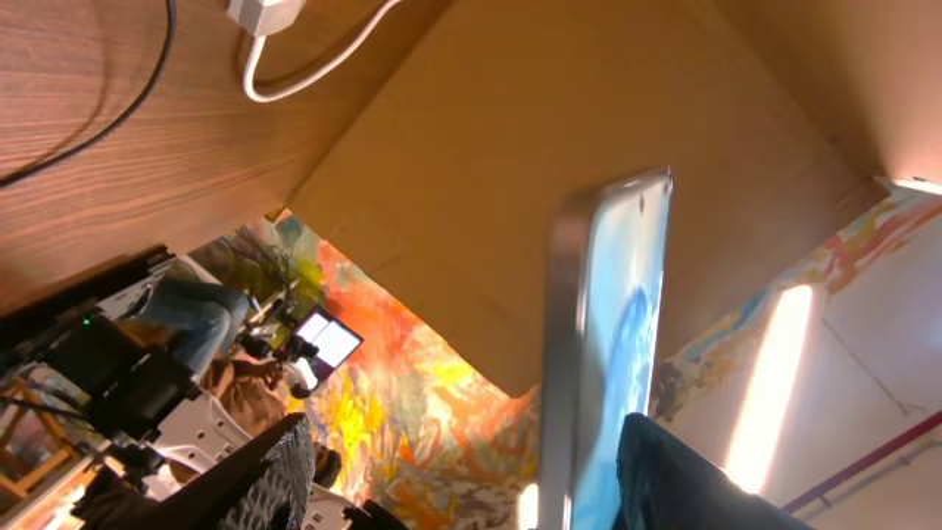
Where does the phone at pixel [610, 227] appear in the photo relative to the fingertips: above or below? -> above
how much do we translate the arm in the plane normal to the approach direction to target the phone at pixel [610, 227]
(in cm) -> right by 2.4; up by 4.3
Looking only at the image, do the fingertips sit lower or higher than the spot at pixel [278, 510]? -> higher
